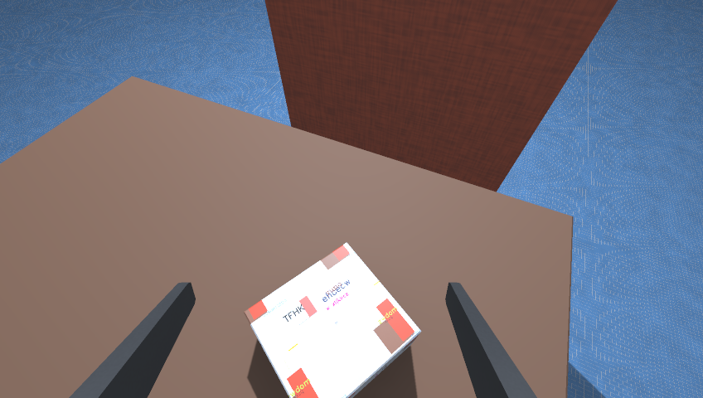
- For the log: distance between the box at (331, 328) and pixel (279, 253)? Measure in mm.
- The real-world distance between the box at (331, 328) and pixel (279, 253) is approximately 96 millimetres.
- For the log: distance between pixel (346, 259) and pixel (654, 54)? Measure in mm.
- The real-world distance between pixel (346, 259) and pixel (654, 54) is approximately 2540 millimetres.
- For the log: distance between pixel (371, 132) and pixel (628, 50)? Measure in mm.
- The real-world distance between pixel (371, 132) and pixel (628, 50) is approximately 2047 millimetres.
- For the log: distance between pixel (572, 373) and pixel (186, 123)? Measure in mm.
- The real-world distance between pixel (572, 373) and pixel (186, 123) is approximately 1093 millimetres.
